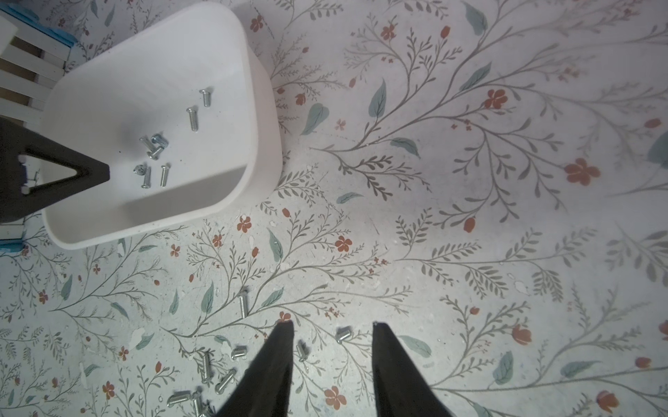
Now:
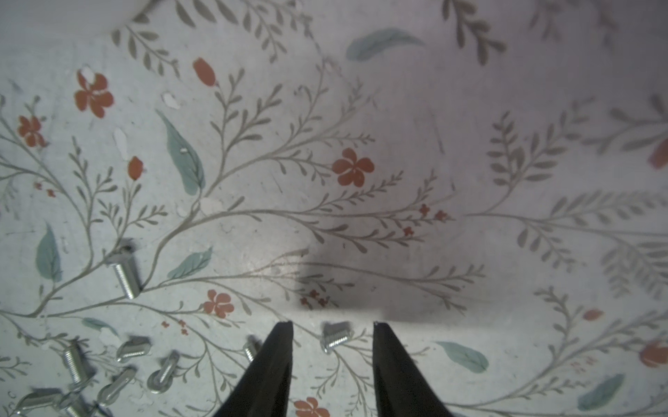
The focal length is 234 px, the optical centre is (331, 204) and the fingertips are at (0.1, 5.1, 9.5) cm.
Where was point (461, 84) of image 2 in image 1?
[379, 208]
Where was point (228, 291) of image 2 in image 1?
[289, 311]
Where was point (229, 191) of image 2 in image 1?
[292, 258]
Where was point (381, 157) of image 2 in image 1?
[354, 238]
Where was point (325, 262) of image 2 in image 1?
[335, 291]
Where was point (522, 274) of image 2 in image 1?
[429, 289]
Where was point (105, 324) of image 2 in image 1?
[225, 339]
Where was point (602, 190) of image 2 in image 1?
[450, 244]
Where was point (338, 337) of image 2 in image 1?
[345, 337]
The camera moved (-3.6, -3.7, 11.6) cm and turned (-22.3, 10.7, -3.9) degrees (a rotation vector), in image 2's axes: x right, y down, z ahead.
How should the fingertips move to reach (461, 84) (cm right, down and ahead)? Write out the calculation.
Same point in image 1: (379, 208)
Lens distortion: small
With the camera's turn undone = (379, 208) rotated by (22.3, -10.7, 3.9) degrees = (339, 115)
Shift in x = 339 - 461 = -122 px
Pixels from centre = 339 - 331 = 8 px
Depth = (focal length · move right - pixels from centre · move ahead) / shift = (234 · (-3.6) - 8 · 11.6) / (-122) = (-842.4 - 92.8) / (-122) = -935.2 / (-122) = 7.7 cm
Right of the camera ≈ 4.3 cm
Down from the camera ≈ -3.6 cm
From the fingertips = (right, down, depth) - fingertips = (4.3, -3.6, 7.7) - (0.1, 5.1, 9.5) = (4.2, -8.7, -1.8) cm
Would the fingertips close on that exact spot? no
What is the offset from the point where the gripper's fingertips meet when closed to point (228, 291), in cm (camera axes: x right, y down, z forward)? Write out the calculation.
Same point in image 1: (289, 311)
Lens distortion: small, but non-square pixels can throw off triangulation
Depth ≈ 11.0 cm
Right of the camera ≈ -4.9 cm
Down from the camera ≈ 3.8 cm
From the fingertips = (right, down, depth) - fingertips = (-4.9, 3.8, 11.0) - (0.1, 5.1, 9.5) = (-5.0, -1.3, 1.5) cm
Would the fingertips close on that exact spot? no
